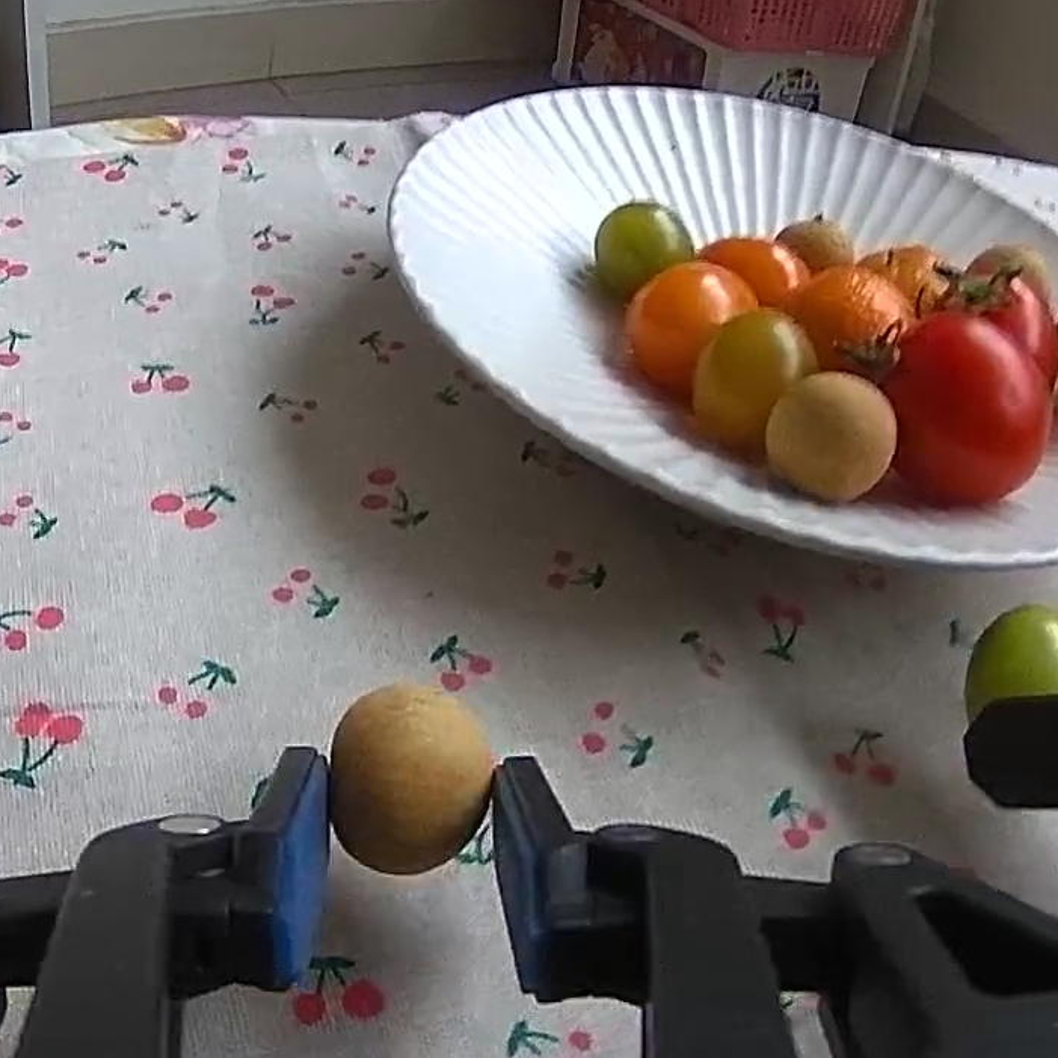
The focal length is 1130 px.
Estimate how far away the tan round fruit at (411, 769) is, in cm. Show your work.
Physical span ≈ 2.6 cm
Opposite edges: (411, 684), (411, 874)
Span in pixels = 874 - 684 = 190 px
Depth = focal length · physical span / span in pixels = 1130 · 2.6 / 190 = 15.5 cm
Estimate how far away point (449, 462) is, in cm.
24.9
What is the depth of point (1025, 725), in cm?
15.3
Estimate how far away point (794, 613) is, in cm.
22.4
